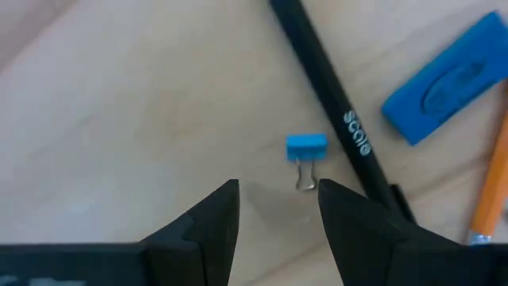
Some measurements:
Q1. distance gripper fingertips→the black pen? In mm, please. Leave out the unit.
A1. 37

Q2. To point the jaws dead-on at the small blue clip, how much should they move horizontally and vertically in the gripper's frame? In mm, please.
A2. 11 to the right; 14 up

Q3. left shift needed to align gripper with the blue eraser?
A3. no

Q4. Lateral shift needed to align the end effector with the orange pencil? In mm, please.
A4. 89 to the right

